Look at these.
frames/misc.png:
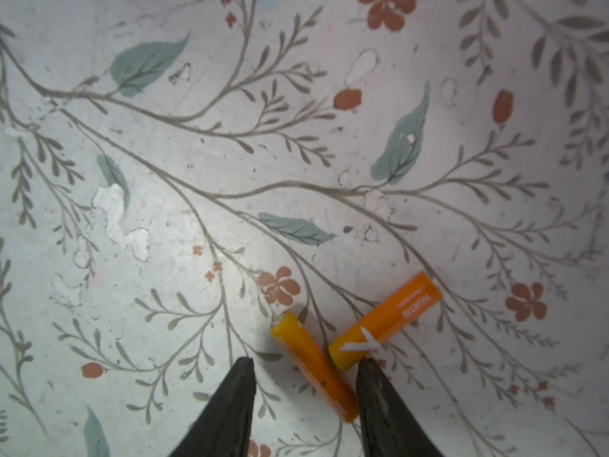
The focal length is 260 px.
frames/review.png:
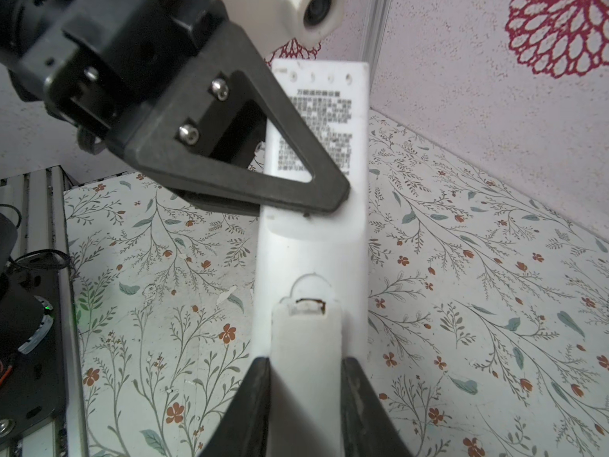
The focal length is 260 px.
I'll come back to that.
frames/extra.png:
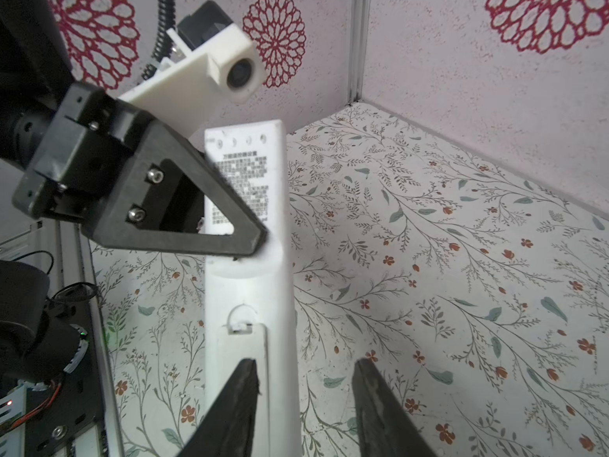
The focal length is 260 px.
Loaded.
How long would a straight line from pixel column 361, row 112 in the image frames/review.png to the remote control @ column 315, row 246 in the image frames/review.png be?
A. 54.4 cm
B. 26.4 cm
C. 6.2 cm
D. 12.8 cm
C. 6.2 cm
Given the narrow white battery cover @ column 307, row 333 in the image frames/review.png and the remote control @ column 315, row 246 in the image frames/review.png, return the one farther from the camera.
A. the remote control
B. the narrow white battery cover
A. the remote control
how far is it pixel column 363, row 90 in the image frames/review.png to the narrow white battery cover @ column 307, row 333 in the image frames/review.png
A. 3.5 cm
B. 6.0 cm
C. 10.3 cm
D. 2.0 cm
C. 10.3 cm
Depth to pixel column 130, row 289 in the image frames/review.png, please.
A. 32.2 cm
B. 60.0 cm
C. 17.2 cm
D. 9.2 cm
A. 32.2 cm
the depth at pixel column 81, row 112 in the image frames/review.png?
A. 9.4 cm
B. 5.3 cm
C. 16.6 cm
A. 9.4 cm
